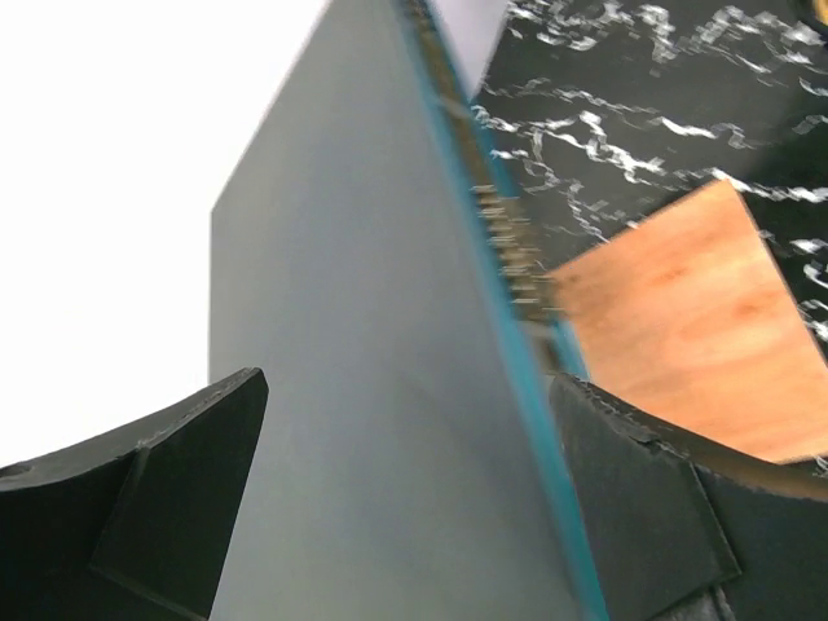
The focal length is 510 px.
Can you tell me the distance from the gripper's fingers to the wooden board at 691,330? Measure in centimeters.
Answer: About 35.8 cm
